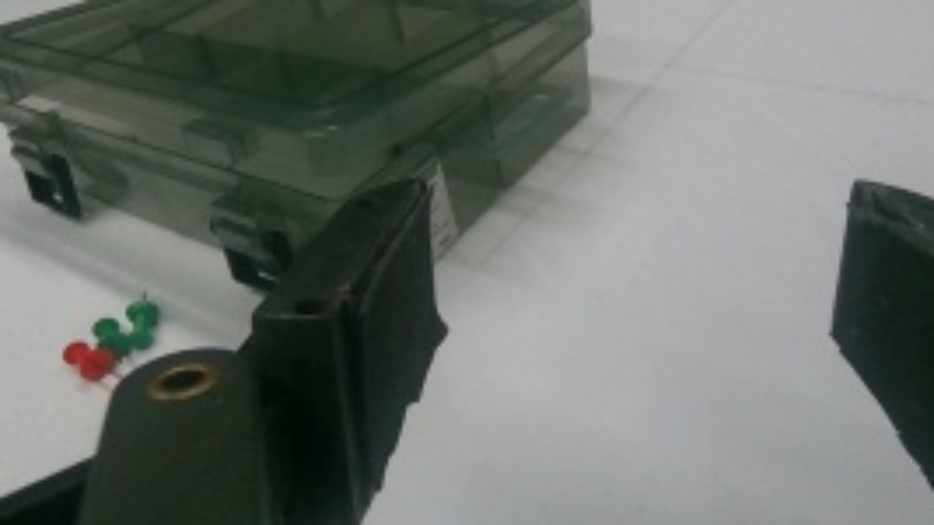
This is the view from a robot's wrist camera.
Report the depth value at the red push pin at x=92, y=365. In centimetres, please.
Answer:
20.8
